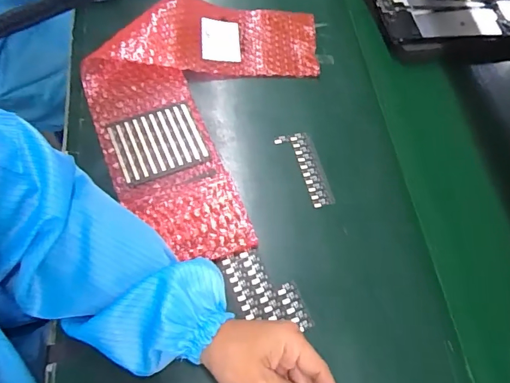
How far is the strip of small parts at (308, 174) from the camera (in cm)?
50.1
